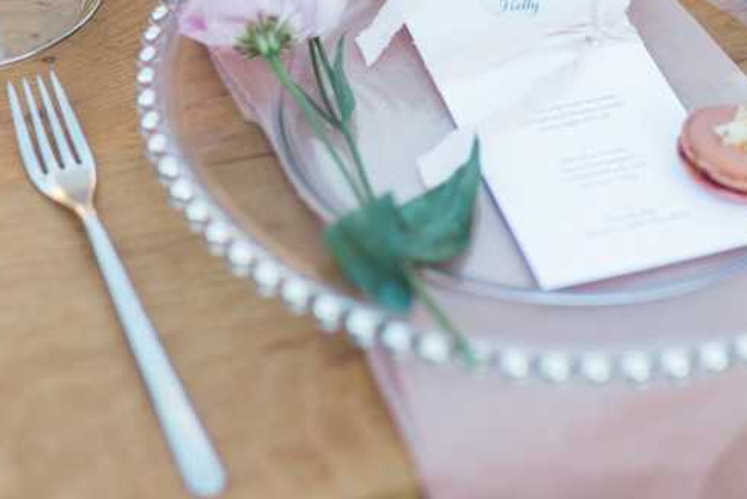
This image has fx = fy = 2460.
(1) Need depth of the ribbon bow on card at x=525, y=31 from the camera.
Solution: 96.9 cm
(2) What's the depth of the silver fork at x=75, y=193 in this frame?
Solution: 93.0 cm
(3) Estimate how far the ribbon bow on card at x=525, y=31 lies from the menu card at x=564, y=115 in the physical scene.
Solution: 4.8 cm
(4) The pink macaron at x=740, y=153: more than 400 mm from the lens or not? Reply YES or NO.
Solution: YES
